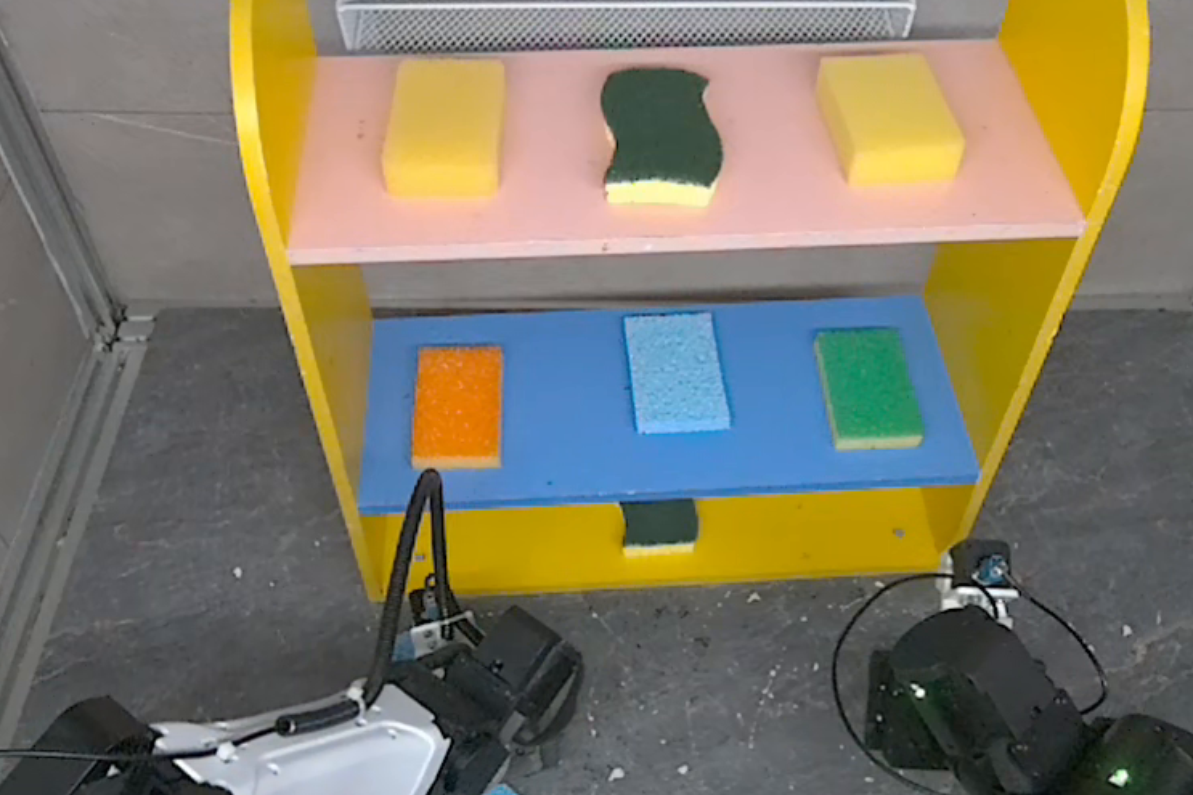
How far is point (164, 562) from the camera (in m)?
1.04
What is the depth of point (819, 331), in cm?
99.2
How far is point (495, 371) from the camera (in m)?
0.96
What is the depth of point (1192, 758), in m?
0.57
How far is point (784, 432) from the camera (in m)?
0.94
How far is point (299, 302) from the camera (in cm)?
72.8
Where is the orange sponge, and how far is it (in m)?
(458, 392), 0.947 m
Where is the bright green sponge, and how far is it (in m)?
(871, 397), 0.944 m
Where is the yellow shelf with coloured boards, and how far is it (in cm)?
(678, 317), 100.8 cm
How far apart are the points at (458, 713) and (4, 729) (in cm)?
51.2
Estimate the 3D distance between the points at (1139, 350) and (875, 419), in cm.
44.3
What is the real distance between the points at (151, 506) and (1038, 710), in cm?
80.1
